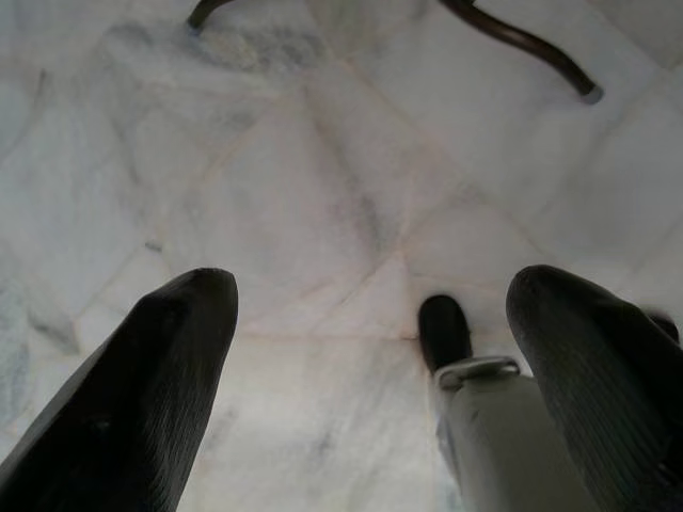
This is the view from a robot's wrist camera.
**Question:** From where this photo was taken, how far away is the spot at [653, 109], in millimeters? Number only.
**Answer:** 621

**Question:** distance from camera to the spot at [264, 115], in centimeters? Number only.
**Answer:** 71.4

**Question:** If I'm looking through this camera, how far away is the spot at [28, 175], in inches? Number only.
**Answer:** 32.4

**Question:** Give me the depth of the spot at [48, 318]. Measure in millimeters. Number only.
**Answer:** 779

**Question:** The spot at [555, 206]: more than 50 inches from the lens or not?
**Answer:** nope

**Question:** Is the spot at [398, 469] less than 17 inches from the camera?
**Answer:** nope

